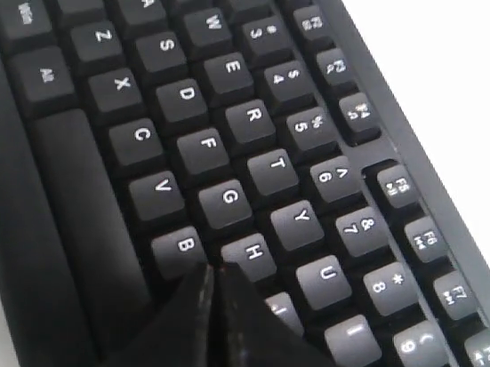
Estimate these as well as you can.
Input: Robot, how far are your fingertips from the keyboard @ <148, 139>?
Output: 2.3 in.
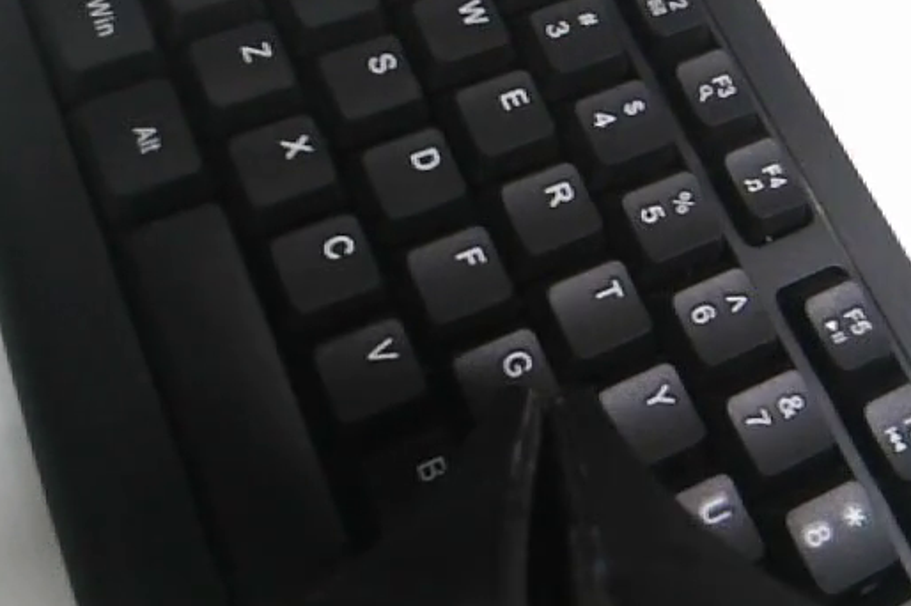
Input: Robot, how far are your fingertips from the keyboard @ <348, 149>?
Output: 2.6 in.
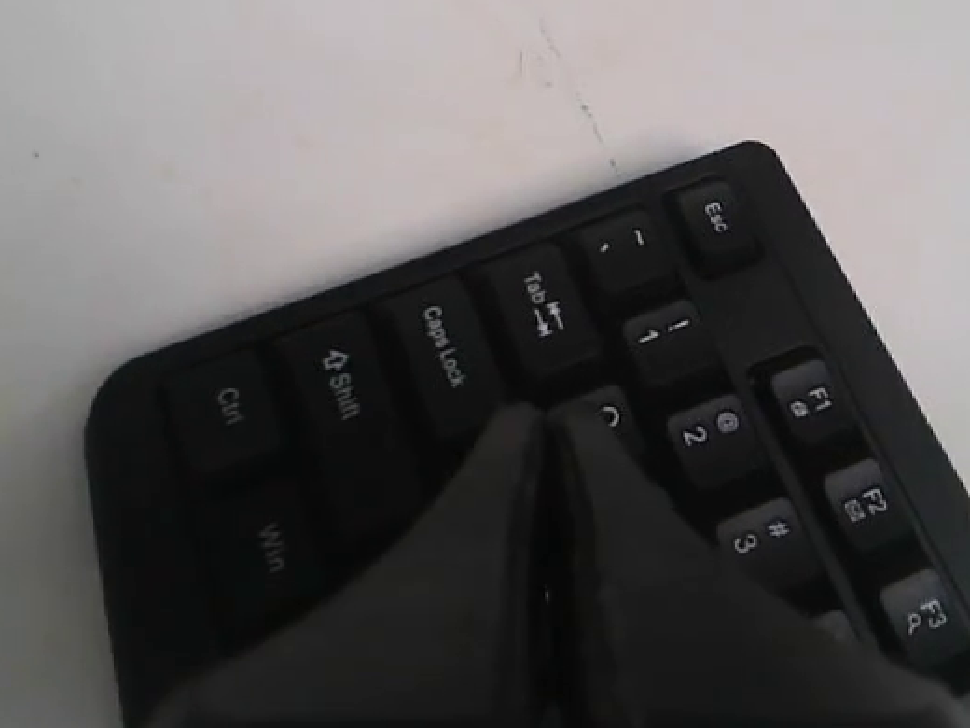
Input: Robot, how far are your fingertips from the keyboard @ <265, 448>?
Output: 2.3 in.
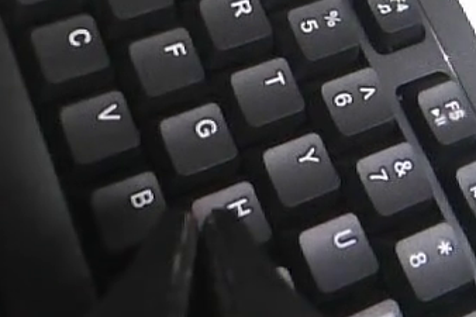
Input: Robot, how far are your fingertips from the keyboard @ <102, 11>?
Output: 2.7 in.
